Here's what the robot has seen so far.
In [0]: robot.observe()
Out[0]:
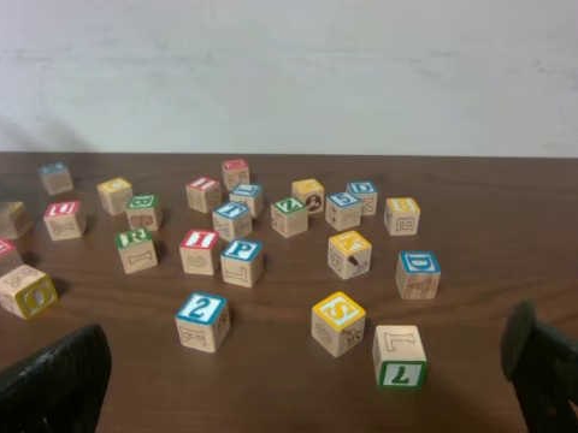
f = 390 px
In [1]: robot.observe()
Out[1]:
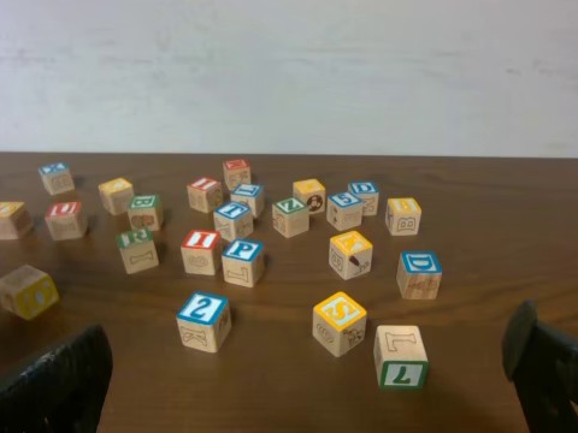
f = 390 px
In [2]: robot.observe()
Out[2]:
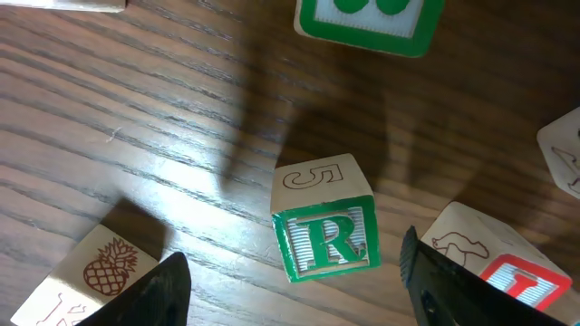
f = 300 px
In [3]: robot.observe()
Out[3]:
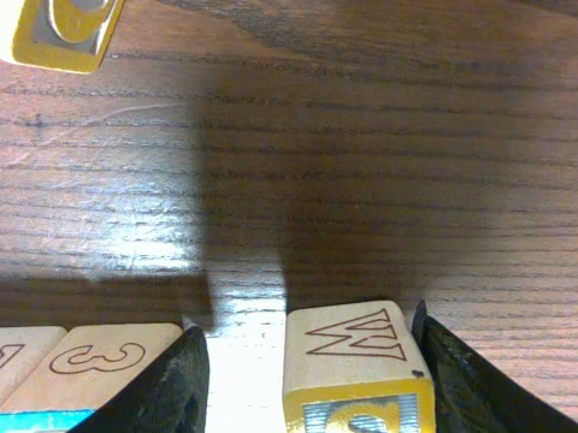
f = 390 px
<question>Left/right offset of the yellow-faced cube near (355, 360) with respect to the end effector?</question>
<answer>1.2 centimetres right</answer>
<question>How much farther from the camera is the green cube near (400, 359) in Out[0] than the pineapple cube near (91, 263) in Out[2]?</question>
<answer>14.6 centimetres</answer>
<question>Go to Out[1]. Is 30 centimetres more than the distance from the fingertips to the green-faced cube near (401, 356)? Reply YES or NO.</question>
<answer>YES</answer>
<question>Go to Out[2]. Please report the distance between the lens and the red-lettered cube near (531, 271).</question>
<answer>9.3 centimetres</answer>
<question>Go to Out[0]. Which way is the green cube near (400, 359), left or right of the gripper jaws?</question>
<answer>Right</answer>
